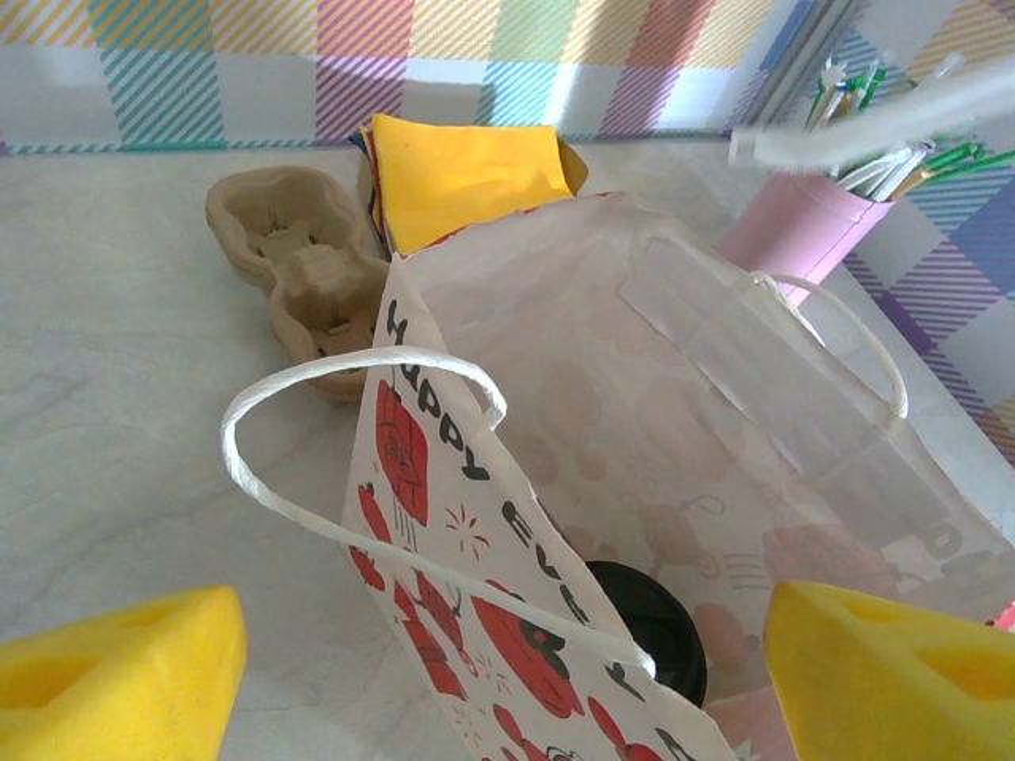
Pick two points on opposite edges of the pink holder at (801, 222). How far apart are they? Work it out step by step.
Physical size ≈ 9.7 cm
Opposite edges: (759, 193), (842, 256)
Size in pixels = √((842 - 759)² + (256 - 193)²) = 104 px
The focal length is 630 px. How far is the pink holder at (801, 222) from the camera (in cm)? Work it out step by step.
Distance from the camera = focal length · physical size / size in pixels = 630 · 9.7 / 104 = 58.8 cm
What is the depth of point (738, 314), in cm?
24.9
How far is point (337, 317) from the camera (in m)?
0.475
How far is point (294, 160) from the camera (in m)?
0.607
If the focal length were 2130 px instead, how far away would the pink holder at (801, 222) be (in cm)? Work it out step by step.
Distance from the camera = focal length · physical size / size in pixels = 2130 · 9.7 / 104 = 198.7 cm
